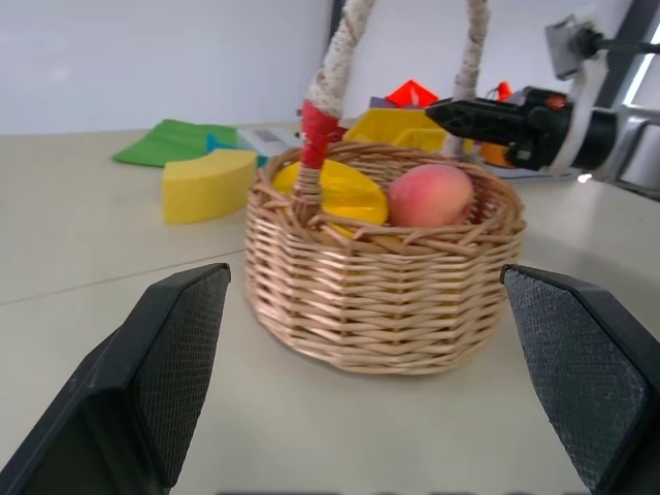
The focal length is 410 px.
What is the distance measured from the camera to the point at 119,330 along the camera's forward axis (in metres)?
0.066

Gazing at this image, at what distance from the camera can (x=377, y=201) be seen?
1.031 feet

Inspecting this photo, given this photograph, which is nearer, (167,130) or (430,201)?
(430,201)

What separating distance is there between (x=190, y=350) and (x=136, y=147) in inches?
22.36

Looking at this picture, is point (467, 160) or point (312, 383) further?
point (467, 160)

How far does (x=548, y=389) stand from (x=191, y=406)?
0.070 metres

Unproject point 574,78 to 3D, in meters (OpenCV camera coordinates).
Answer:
(0.187, -0.132, 0.310)

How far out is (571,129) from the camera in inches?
12.17

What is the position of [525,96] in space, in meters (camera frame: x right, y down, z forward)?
(0.154, -0.122, 0.320)

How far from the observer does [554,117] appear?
1.009ft

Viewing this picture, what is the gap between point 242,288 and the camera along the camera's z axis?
1.085 feet

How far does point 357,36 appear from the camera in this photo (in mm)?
198

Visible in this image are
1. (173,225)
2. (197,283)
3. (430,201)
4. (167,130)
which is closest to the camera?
(197,283)

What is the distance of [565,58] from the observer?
307 millimetres

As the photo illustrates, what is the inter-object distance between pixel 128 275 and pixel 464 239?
10.35 inches

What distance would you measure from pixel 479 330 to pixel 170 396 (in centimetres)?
23.7

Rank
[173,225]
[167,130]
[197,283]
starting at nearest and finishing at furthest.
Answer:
[197,283], [173,225], [167,130]

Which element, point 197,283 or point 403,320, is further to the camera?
point 403,320

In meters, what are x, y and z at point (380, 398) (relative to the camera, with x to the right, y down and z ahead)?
(0.030, 0.092, 0.251)

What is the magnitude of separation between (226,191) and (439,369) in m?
0.281

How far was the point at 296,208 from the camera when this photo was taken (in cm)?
22.6

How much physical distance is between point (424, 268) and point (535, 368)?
0.143 m

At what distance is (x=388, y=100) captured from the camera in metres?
0.809
